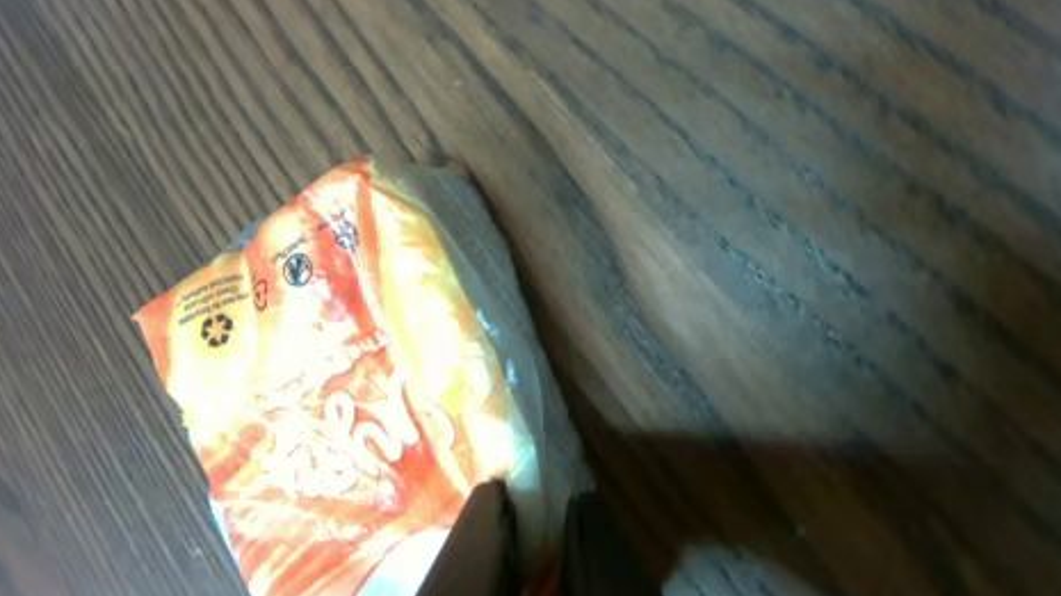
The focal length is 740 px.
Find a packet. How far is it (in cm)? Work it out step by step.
Position in the image: (352, 368)
Opposite edges: (209, 477), (531, 337)
Apparent size = √((531 - 209)² + (477 - 337)²) = 351 px
True size ≈ 5.1 cm
Depth = focal length × true size / apparent size = 740 × 5.1 / 351 = 10.8 cm
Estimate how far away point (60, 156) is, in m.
0.161
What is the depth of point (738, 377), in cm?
9.9
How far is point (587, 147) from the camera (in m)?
0.107
